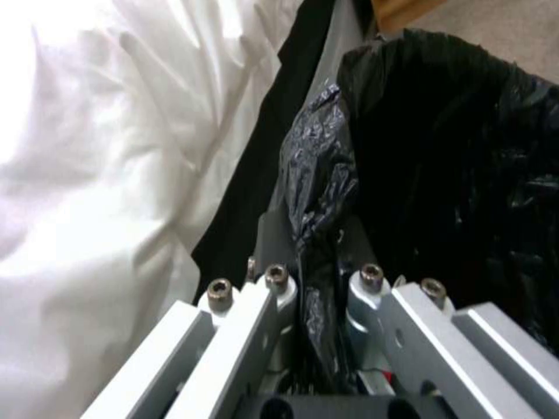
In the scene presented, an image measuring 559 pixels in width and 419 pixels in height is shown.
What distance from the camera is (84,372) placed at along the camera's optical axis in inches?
7.67

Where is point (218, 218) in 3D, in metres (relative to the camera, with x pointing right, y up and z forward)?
(-0.085, -0.011, 0.401)

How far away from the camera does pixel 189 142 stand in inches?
12.91

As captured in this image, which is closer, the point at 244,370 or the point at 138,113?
the point at 244,370

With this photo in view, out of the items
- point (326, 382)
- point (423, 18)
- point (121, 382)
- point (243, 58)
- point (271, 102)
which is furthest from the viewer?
point (423, 18)

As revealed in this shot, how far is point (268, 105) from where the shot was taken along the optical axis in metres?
0.54

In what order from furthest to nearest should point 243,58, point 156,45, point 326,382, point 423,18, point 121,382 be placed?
point 423,18, point 243,58, point 156,45, point 326,382, point 121,382

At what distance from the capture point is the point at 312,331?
0.311 ft

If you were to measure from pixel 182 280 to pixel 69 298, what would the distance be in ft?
0.33

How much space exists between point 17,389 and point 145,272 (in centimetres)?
9.1

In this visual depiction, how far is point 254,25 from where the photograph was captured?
16.52 inches

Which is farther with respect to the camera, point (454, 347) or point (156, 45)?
point (156, 45)

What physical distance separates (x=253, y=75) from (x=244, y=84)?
0.02 metres

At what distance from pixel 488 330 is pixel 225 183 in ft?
1.11

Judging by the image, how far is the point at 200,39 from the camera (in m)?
0.35

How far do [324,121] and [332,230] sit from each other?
0.116ft

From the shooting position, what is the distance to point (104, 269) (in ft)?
0.69

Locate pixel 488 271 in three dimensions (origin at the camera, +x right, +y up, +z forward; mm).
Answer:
(157, -35, 209)

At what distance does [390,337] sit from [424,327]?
1.4 centimetres

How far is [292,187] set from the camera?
117 millimetres

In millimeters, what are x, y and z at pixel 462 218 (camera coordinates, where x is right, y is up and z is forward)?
(135, -6, 206)

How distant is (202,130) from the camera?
0.35 meters

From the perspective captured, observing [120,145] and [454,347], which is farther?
[120,145]
